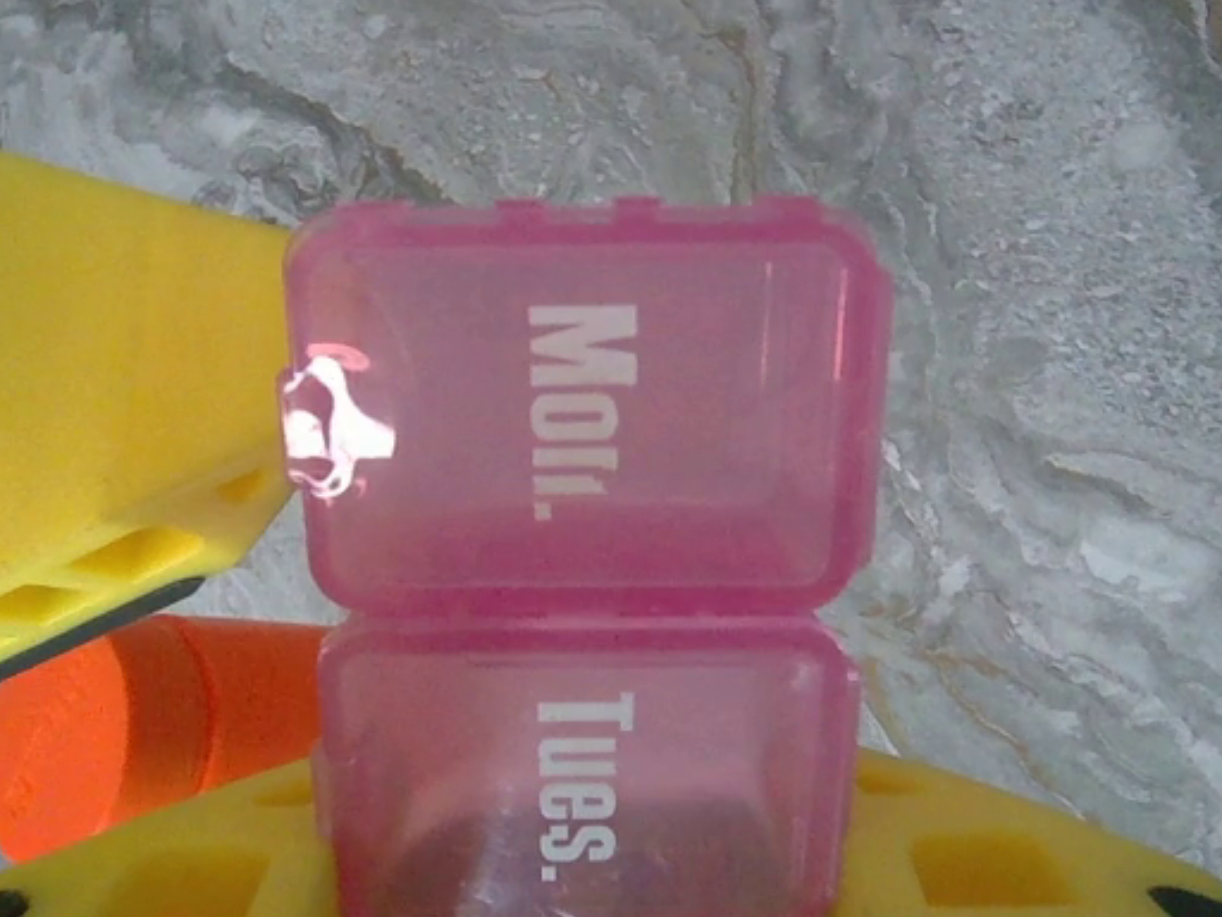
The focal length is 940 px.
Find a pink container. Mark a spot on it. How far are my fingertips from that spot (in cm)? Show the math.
Where the fingertips would meet: at (584, 788), depth ≈ 9.3 cm
Pink container: at (535, 779), depth ≈ 6.6 cm
Forward = object depth - fingertip depth = 6.6 - 9.3 = -2.7 cm
Right of the fingertips ≈ -0.4 cm
Down from the fingertips ≈ -1.1 cm
Total distance = sqrt(forward^2 + right^2 + down^2) = sqrt((-2.7)^2 + (-0.4)^2 + (-1.1)^2) = 2.9 cm
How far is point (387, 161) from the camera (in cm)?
33.2
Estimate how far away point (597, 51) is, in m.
0.29
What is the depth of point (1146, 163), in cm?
20.8
